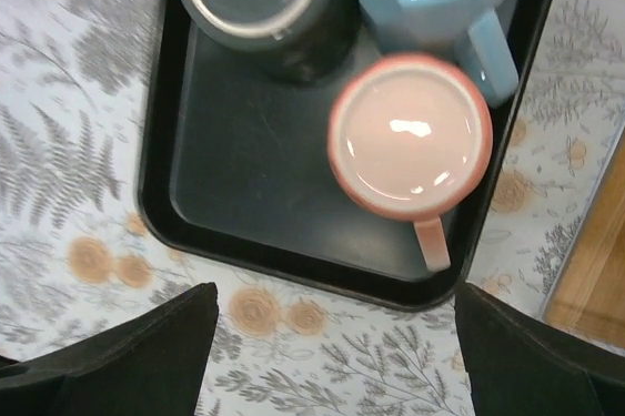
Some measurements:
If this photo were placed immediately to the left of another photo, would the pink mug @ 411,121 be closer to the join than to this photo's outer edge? Yes.
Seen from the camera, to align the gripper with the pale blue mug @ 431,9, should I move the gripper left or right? Right.
